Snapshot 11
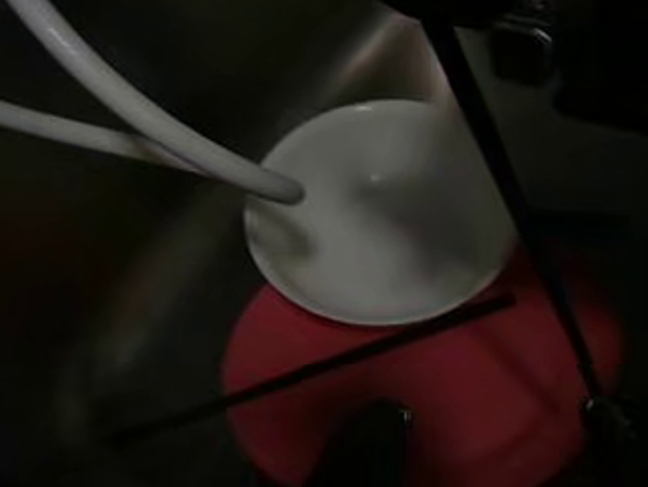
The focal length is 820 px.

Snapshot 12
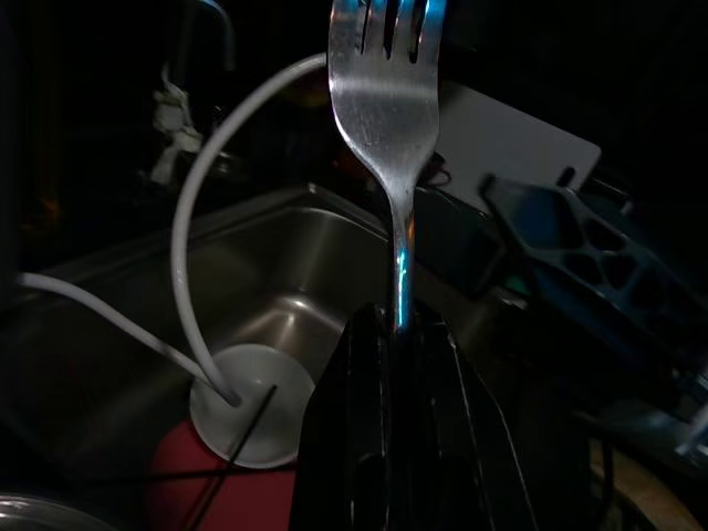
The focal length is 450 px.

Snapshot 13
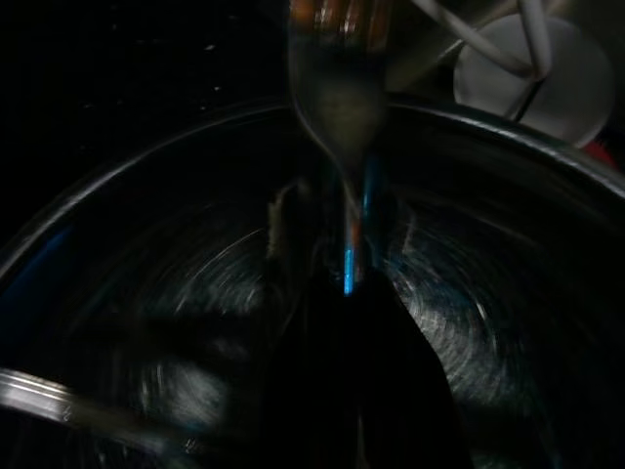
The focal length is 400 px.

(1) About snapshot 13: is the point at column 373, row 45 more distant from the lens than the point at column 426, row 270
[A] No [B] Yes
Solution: [A] No
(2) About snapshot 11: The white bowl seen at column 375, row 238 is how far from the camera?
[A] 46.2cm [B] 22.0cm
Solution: [A] 46.2cm
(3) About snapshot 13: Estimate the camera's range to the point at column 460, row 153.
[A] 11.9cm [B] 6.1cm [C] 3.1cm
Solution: [A] 11.9cm
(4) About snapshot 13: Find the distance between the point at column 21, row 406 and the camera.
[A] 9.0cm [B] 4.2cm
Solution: [A] 9.0cm
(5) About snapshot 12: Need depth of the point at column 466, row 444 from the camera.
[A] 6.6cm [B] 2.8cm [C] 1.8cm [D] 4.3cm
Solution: [A] 6.6cm
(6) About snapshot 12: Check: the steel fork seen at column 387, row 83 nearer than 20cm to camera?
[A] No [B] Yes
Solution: [B] Yes
